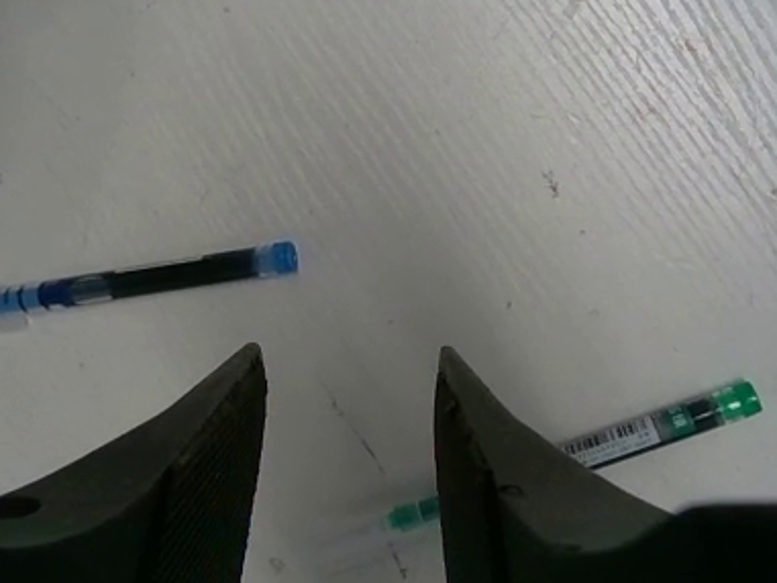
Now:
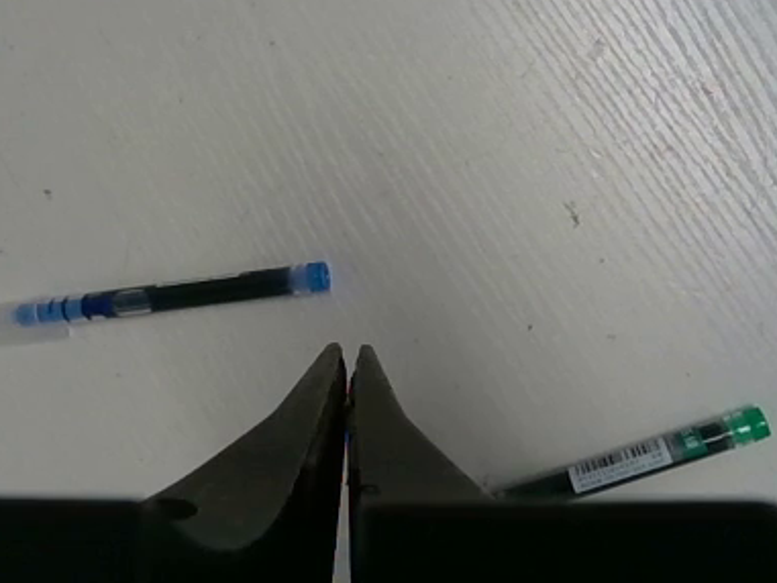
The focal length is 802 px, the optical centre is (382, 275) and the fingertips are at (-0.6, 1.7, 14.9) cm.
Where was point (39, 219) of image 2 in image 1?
out of view
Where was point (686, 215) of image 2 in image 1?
[671, 181]
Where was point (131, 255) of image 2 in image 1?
[88, 240]
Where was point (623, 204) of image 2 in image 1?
[604, 172]
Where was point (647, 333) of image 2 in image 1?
[632, 307]
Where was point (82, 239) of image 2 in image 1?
[36, 224]
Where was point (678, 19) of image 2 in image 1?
out of view
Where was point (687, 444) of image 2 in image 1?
[675, 422]
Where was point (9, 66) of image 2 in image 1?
out of view
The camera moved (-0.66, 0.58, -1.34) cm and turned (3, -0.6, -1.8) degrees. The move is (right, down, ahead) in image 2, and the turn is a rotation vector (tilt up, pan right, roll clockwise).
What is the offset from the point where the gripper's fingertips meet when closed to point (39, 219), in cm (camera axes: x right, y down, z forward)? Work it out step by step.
Same point in image 1: out of view, so can't triangulate
Estimated depth ≈ 27.8 cm
Right of the camera = (x − centre x) × depth / focal length = (39 − 382) × 27.8 / 802 = -11.9 cm
Down from the camera = (y − centre y) × depth / focal length = (219 − 275) × 27.8 / 802 = -1.9 cm
Offset = (right, down, depth) − fingertips = (-11.9, -1.9, 27.8) − (-0.6, 1.7, 14.9) = (-11.3, -3.6, 12.9) cm
Between the fingers? no
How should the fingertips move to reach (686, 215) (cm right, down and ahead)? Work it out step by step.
Same point in image 1: (671, 181)
Lens distortion: small
With the camera's turn undone = (671, 181) rotated by (-3, 0.6, 1.8) degrees = (681, 232)
Shift in y = 232 − 215 = 17 px
Pixels from centre = 232 − 275 = -43 px
Depth = (focal length × move down − pixels from centre × move ahead) / shift = (802 × 0.58 − (-43) × (-1.34)) / 17 = (465.16 − 57.62) / 17 = 407.54 / 17 = 24.0 cm
Right of the camera = (x − centre x) × depth / focal length = (686 − 382) × 24.0 / 802 = 9.1 cm
Down from the camera = (y − centre y) × depth / focal length = (215 − 275) × 24.0 / 802 = -1.8 cm
Offset = (right, down, depth) − fingertips = (9.1, -1.8, 24.0) − (-0.6, 1.7, 14.9) = (9.7, -3.5, 9.1) cm
Between the fingers? no
